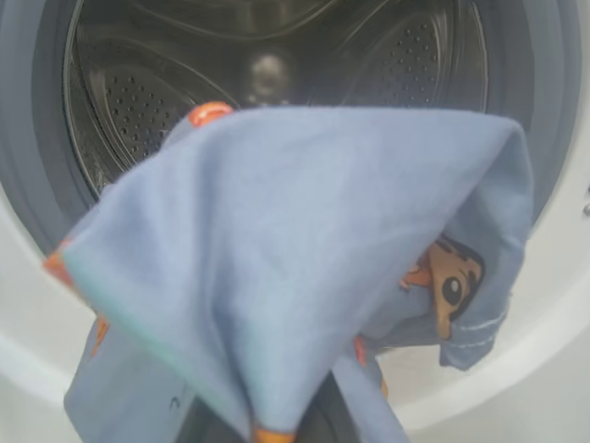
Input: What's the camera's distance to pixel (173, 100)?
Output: About 56.1 centimetres.
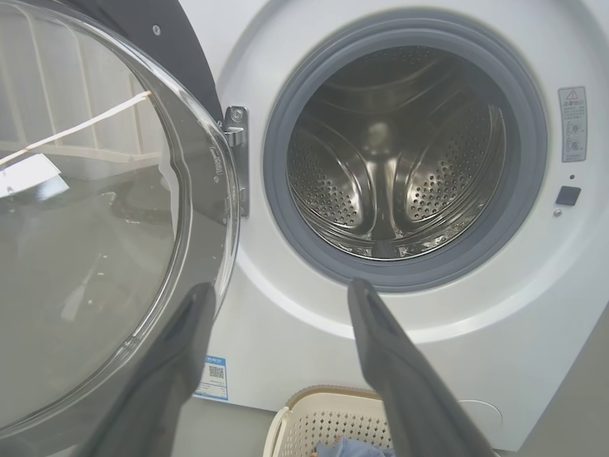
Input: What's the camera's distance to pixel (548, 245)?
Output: About 43.8 centimetres.
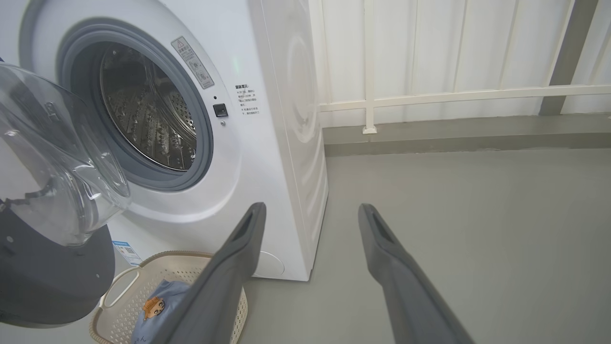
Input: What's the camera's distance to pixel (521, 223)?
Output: About 68.3 centimetres.
